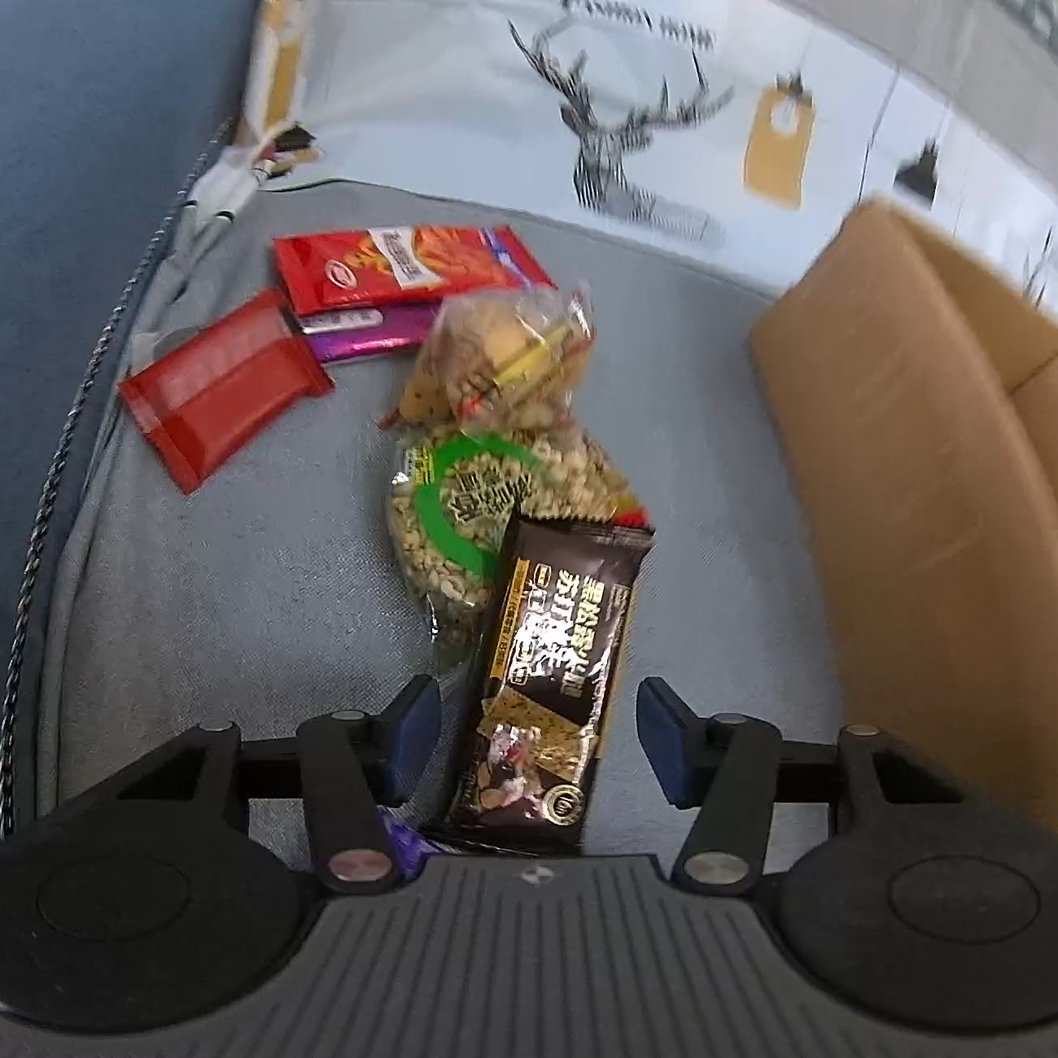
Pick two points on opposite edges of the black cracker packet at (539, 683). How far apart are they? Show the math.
Real size ≈ 4.5 cm
Edges: (473, 667), (610, 700)
Size in pixels = √((610 − 473)² + (700 − 667)²) = 141 px
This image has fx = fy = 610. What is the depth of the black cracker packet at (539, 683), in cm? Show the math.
Distance from the camera = focal length × real size ÷ size in pixels = 610 × 4.5 ÷ 141 = 19.5 cm
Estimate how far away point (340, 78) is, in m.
0.33
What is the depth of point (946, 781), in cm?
6.8
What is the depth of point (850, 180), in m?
0.43
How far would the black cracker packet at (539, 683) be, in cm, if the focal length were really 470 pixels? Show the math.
Distance from the camera = focal length × real size ÷ size in pixels = 470 × 4.5 ÷ 141 = 15.0 cm
